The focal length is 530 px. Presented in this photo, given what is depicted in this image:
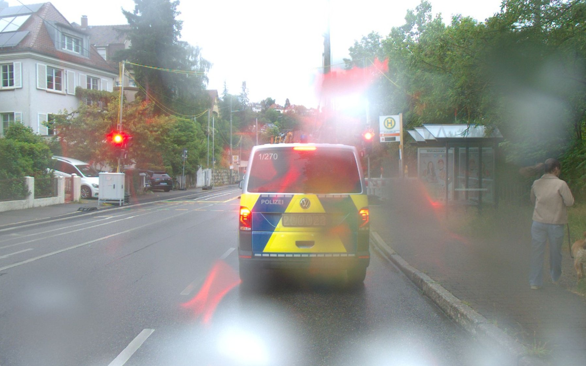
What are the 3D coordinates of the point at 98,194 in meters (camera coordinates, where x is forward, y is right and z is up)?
(26.34, -9.66, -0.54)

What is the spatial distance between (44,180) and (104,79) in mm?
21654

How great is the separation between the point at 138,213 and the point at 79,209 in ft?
9.51

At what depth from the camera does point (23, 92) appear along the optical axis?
33.6 meters

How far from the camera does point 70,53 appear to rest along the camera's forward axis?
36.9 metres

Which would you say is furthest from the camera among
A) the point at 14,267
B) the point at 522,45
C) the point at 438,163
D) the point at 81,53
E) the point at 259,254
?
the point at 81,53

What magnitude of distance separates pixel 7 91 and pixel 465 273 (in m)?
34.1

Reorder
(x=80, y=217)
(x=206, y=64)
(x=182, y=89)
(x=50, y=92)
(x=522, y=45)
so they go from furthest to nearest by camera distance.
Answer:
(x=206, y=64)
(x=182, y=89)
(x=50, y=92)
(x=80, y=217)
(x=522, y=45)

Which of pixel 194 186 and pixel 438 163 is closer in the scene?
pixel 438 163

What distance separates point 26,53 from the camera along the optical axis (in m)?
33.1

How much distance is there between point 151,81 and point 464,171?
39.4 m

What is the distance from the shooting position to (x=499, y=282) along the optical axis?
698 centimetres

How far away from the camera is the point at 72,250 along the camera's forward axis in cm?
1025

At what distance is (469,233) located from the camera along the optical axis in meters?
12.4

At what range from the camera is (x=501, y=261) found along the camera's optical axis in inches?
343

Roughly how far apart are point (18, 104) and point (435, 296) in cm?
3380

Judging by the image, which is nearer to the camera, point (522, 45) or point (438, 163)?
point (522, 45)

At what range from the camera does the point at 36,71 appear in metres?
33.9

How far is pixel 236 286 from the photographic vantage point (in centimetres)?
705

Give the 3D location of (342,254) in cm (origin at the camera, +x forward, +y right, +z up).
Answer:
(700, 65, -90)

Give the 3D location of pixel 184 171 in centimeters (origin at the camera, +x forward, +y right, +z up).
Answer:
(4024, -824, 82)

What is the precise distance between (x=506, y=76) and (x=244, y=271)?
1019cm

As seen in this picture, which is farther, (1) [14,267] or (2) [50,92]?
(2) [50,92]
